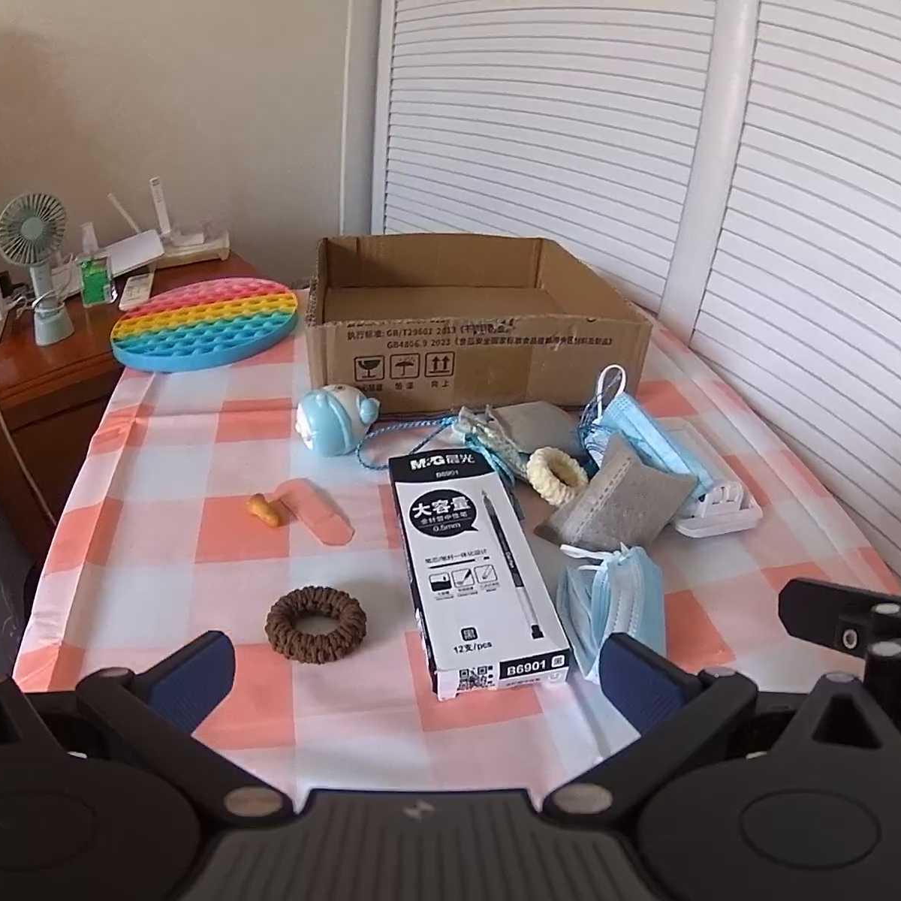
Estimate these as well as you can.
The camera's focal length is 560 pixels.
**Question:** The pen box near 474,574 or the desk near 184,420, which one's closer?
Options: the desk | the pen box
**Answer:** the pen box

**Question:** Before I do anything, I need to know how wide the pen box near 474,574 is.
Options: 3 cm | 7 cm | 13 cm | 28 cm
**Answer:** 7 cm

**Question:** How far off is the brown scrunchie near 316,623 from whoever took this picture?
Options: 27 cm | 18 cm
**Answer:** 27 cm

